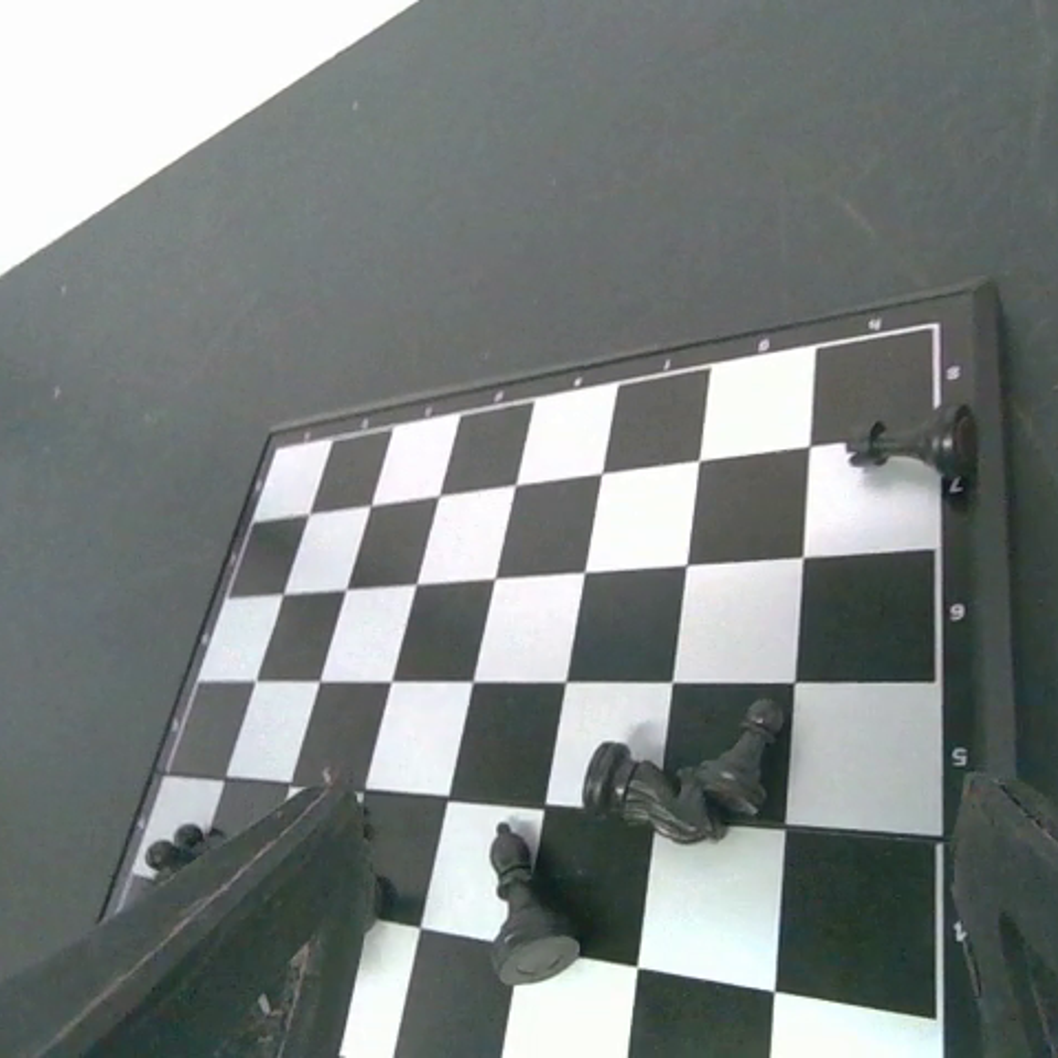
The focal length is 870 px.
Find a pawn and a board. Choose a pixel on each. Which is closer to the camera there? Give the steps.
Pawn: at (946, 441), depth ≈ 19.2 cm
Board: at (486, 583), depth ≈ 25.9 cm
Compare the depths: 19.2 < 25.9
Answer: pawn
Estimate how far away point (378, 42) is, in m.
0.519
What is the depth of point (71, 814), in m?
0.332
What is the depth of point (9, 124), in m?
0.609
